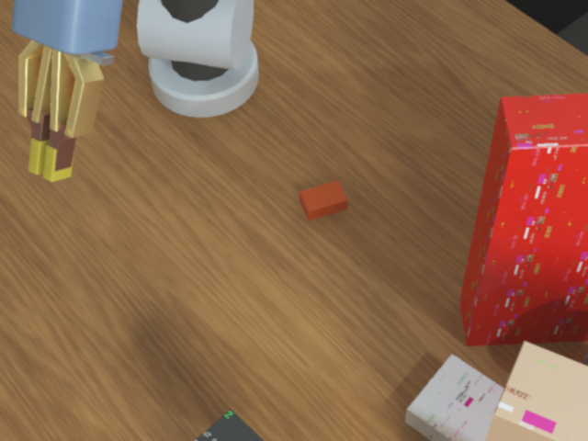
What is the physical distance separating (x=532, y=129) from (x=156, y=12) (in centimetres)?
47.9

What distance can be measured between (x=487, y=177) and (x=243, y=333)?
29.5 centimetres

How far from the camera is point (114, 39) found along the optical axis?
2.355ft

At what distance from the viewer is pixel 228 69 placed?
3.650 ft

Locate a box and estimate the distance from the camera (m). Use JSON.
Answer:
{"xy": [455, 404], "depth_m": 0.872}

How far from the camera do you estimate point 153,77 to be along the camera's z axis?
111.2 centimetres

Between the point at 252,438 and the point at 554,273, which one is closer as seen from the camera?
the point at 252,438

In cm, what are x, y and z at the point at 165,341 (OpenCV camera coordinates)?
(-12.3, 11.6, 95.0)

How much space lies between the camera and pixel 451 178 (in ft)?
3.466

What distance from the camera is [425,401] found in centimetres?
87.4

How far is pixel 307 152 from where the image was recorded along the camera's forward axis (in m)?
1.084

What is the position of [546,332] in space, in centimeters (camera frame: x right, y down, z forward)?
(23.4, 10.4, 91.9)

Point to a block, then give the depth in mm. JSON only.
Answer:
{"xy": [323, 200], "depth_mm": 1022}

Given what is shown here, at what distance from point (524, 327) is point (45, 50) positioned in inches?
19.32

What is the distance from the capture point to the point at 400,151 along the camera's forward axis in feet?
3.547

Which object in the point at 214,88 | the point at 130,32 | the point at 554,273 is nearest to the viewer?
the point at 554,273

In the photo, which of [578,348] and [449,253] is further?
[449,253]

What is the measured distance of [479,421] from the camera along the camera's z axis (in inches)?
33.93

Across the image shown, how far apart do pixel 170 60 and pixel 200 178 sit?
0.459ft
